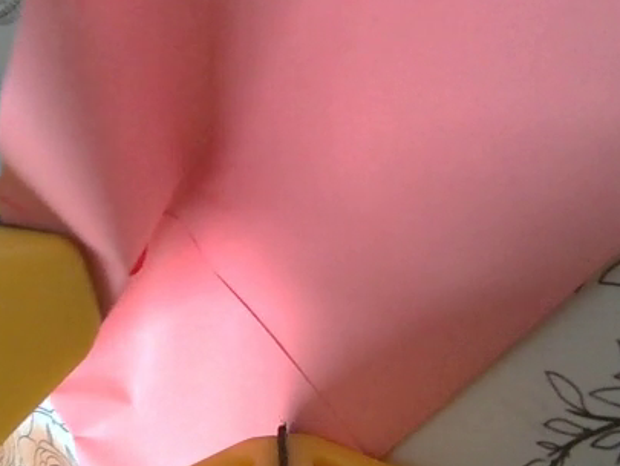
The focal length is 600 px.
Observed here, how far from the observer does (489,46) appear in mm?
64

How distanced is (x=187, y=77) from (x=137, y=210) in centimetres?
2.0

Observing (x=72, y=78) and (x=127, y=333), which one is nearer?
(x=72, y=78)

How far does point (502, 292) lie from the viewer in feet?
0.226

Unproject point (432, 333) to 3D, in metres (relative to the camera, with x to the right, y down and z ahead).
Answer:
(0.015, 0.012, 0.075)

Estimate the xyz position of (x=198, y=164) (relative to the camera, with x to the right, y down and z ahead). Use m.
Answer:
(-0.017, -0.010, 0.091)

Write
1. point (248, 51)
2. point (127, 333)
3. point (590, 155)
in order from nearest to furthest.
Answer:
point (590, 155) < point (248, 51) < point (127, 333)

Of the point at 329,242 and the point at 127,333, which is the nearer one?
the point at 329,242

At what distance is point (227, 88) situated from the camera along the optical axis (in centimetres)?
8.4

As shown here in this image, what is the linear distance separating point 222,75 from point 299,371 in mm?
44

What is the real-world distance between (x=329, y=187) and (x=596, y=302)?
0.111 feet

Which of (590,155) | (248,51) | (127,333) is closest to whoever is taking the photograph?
(590,155)

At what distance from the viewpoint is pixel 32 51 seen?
2.43 inches

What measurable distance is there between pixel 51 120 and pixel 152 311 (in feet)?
0.161

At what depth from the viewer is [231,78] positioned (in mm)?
83

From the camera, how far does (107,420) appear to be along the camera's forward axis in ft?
0.401

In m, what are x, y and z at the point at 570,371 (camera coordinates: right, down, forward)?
(0.028, 0.015, 0.066)

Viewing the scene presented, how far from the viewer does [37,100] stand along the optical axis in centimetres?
6.4

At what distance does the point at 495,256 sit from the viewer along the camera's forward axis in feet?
0.225

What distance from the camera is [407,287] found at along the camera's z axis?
7.6cm

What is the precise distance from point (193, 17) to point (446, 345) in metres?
0.054

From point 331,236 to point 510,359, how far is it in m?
0.027

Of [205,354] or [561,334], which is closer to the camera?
[561,334]
